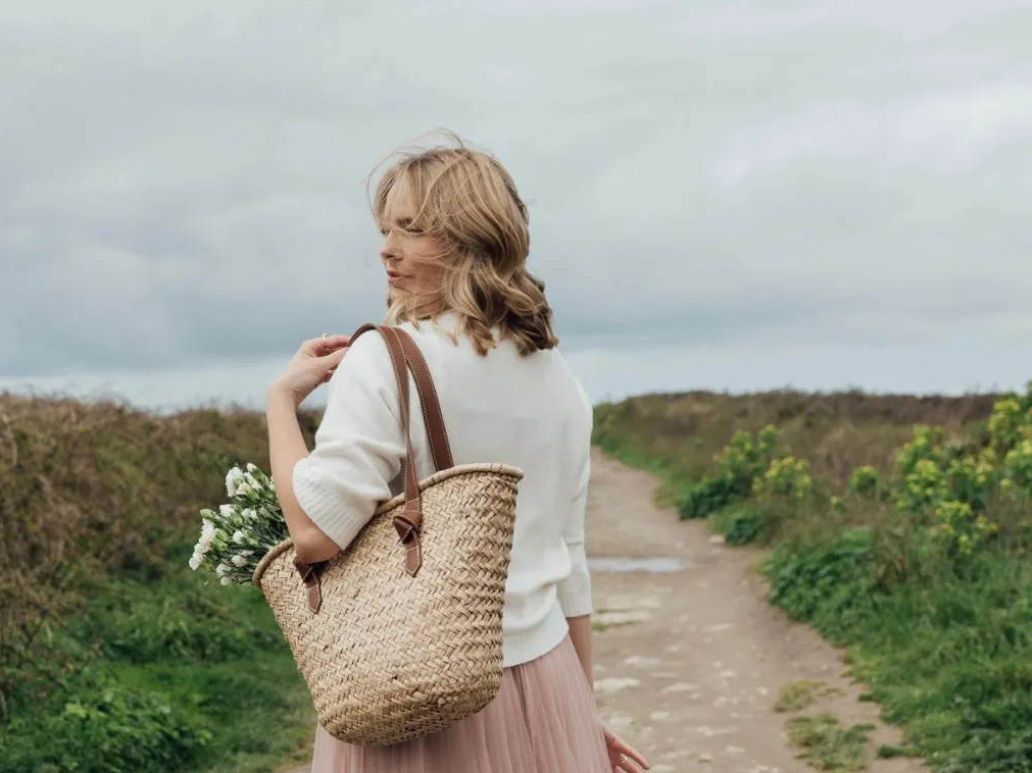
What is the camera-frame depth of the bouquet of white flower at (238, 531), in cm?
314.8
